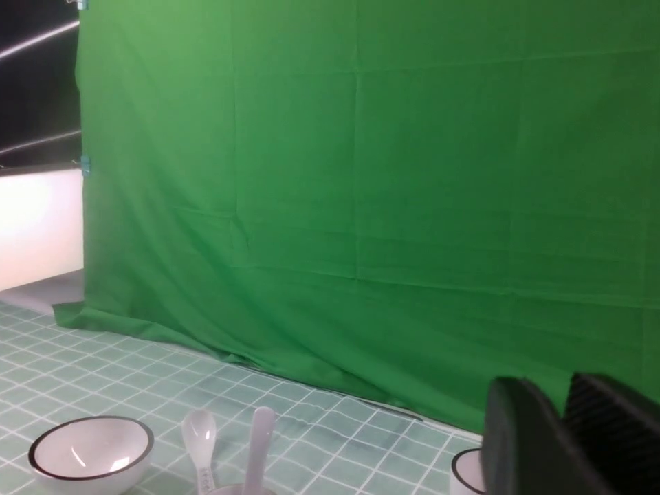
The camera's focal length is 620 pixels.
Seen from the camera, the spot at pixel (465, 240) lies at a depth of 29.0 inches.
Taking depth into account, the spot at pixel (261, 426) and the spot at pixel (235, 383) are 14.2 inches apart.
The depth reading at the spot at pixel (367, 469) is 26.2 inches.
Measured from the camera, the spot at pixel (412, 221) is 30.0 inches away.
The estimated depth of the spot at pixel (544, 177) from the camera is 27.1 inches.
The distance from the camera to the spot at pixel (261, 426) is 19.3 inches.
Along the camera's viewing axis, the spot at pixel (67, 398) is 30.9 inches out.
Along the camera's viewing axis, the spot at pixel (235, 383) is 33.1 inches out.
